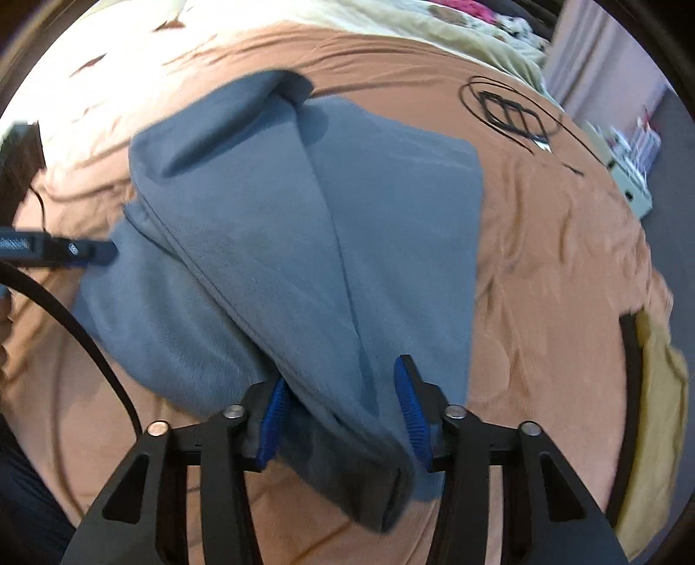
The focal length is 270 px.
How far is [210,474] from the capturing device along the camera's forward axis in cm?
5.3

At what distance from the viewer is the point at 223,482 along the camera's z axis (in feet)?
0.167

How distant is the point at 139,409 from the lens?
148 mm

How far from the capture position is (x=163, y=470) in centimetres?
5.0

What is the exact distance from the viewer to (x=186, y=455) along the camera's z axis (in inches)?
2.42

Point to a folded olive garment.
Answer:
(660, 391)

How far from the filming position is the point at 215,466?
0.056 meters

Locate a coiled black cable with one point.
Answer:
(513, 113)
